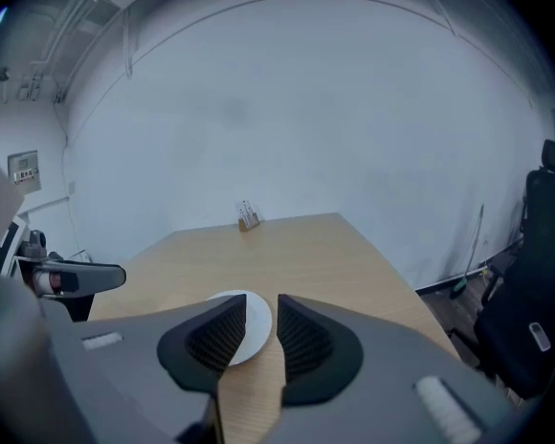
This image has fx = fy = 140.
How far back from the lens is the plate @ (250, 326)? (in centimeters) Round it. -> 20 cm.
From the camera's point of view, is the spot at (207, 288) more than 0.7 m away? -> No.
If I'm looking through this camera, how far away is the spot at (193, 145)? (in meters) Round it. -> 0.63 m.
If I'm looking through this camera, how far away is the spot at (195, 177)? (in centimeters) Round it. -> 68 cm.
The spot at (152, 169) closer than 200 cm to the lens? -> Yes.
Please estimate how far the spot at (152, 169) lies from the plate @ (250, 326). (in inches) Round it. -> 39 in.
